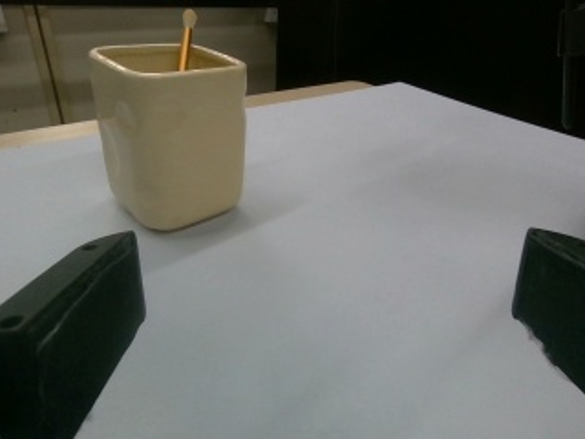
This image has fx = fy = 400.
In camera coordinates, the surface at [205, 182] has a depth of 27.2 cm.
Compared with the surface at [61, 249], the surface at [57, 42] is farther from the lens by 101.7 cm.
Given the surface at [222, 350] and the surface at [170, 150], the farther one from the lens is the surface at [170, 150].
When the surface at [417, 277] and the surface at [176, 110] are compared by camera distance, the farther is the surface at [417, 277].
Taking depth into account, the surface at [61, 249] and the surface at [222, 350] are 13.5 cm apart.
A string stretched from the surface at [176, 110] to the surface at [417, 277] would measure 18.7 cm.
